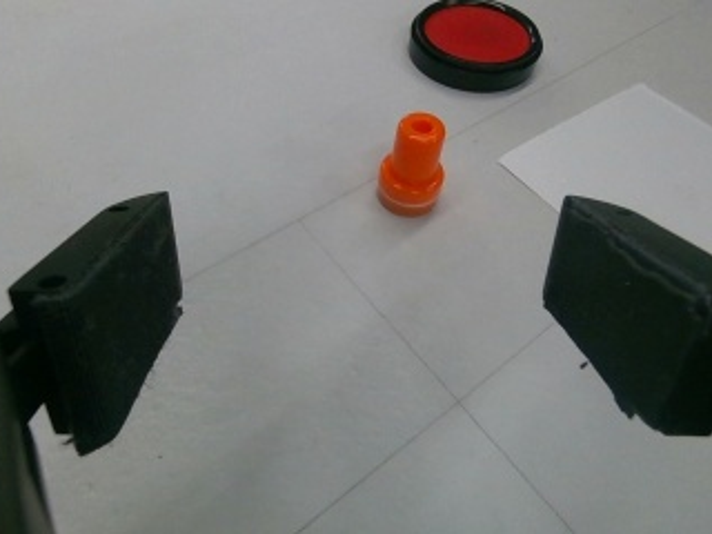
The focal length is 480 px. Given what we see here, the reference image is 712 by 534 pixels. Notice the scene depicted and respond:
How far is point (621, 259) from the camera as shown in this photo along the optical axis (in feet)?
0.272

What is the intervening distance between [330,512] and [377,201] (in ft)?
0.388

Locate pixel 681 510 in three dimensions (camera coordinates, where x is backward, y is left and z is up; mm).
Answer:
(-144, -95, -71)

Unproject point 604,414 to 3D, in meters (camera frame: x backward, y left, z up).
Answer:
(-0.158, -0.079, -0.048)

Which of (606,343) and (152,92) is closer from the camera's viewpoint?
(606,343)

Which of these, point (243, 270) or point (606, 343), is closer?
point (606, 343)

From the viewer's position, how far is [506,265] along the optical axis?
0.188 m

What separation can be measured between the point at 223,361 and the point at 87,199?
9.4 cm

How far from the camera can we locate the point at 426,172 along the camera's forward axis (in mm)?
185

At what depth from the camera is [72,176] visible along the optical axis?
197mm

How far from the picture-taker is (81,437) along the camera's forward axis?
0.234ft

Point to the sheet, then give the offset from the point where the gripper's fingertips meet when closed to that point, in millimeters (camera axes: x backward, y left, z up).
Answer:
(659, 167), offset (-117, -138, 40)

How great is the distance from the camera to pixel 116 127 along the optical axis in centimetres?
21.5

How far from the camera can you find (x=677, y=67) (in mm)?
271

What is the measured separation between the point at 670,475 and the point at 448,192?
12.4cm

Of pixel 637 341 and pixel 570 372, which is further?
pixel 570 372

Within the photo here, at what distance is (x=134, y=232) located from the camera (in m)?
0.084

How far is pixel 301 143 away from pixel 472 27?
0.392 ft

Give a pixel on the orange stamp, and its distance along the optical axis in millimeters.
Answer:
(412, 165), 182 millimeters
